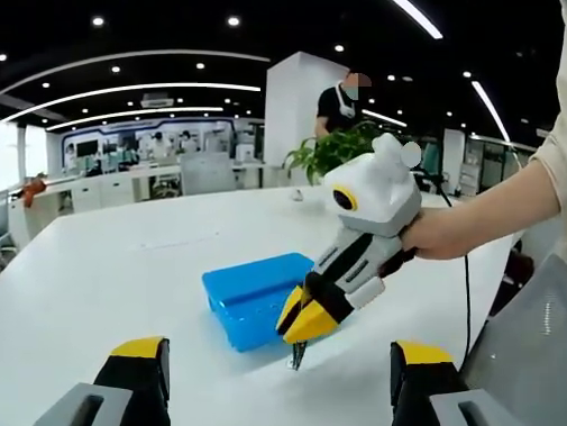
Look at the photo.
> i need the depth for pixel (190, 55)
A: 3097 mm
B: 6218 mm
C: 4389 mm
A
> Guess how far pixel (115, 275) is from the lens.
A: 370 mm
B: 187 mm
A
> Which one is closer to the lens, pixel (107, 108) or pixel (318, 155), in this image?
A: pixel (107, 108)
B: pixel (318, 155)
B
